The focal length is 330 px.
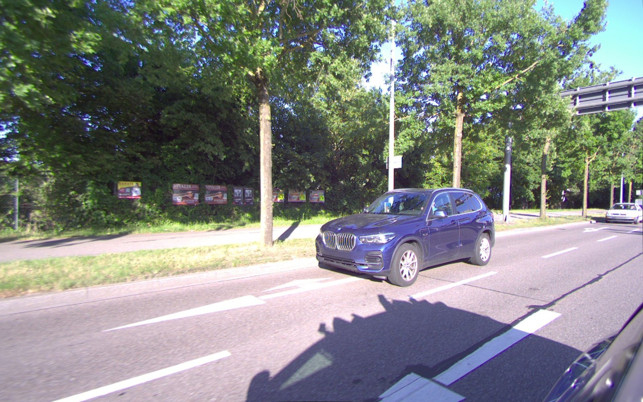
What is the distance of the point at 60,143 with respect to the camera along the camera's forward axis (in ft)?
34.4

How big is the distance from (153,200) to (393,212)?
10103mm

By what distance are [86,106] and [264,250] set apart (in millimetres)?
9652

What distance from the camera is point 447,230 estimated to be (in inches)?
260

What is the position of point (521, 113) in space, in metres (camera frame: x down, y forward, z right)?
(-3.87, 15.88, 9.79)

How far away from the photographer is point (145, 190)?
12.8 metres

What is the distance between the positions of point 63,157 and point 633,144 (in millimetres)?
45713

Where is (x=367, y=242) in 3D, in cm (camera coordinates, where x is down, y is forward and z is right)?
(76, 580, 87)

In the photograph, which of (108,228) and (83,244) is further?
(108,228)

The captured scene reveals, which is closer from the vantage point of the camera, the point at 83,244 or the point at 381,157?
the point at 83,244

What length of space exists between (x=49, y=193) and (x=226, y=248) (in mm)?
6407

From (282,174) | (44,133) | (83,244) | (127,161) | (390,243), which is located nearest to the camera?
(390,243)

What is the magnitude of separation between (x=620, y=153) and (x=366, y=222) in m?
40.3

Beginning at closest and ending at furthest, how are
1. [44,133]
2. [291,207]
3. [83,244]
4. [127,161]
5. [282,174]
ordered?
[83,244], [44,133], [127,161], [282,174], [291,207]

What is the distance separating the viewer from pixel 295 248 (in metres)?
8.50

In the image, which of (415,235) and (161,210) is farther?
(161,210)

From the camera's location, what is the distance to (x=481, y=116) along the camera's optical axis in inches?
593

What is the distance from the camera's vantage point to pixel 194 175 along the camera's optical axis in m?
14.4

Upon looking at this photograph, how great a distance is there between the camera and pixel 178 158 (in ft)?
46.3

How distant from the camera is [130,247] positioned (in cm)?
862

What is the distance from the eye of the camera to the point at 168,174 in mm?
13895

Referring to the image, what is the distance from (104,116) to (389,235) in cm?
1232

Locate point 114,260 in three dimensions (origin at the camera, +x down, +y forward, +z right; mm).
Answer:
(1277, 6997, -4271)
